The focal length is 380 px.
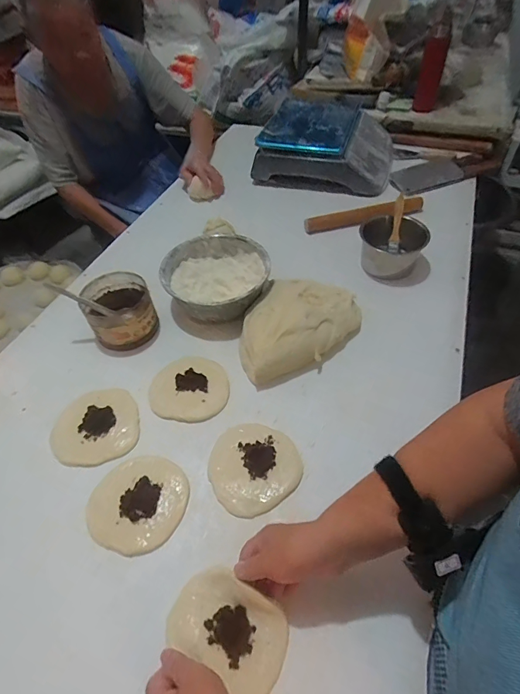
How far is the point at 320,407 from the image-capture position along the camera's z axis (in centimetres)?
61.4

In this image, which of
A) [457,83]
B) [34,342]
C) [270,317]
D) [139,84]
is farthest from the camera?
[457,83]

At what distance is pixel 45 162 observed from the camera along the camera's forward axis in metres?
1.189

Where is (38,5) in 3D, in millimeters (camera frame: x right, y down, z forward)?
(-519, -801, 904)

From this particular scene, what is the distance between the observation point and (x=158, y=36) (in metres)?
1.780

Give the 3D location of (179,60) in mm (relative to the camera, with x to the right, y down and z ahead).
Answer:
(-370, -1315, 1767)

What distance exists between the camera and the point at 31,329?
2.493 ft

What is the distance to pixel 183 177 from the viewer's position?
1036mm

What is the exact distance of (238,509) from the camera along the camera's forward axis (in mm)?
516

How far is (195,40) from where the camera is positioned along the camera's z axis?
5.823 ft

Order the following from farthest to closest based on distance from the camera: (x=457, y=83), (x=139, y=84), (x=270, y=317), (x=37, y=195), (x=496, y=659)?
(x=37, y=195) > (x=457, y=83) > (x=139, y=84) > (x=270, y=317) > (x=496, y=659)

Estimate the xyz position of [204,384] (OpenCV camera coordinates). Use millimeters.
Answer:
(-93, 63, 639)

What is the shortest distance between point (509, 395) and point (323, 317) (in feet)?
1.206

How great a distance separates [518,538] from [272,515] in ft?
1.043

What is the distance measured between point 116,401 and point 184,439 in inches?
5.19

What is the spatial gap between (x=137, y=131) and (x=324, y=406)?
1.136 metres

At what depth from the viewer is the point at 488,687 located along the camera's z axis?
0.785 feet

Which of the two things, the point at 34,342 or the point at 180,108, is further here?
the point at 180,108

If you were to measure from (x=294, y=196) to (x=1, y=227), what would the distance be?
1.626 meters

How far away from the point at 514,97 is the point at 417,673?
2.112 meters

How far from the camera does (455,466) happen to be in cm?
33.6

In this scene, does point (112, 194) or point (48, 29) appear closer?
point (48, 29)

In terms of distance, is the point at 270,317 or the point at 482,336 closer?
the point at 270,317
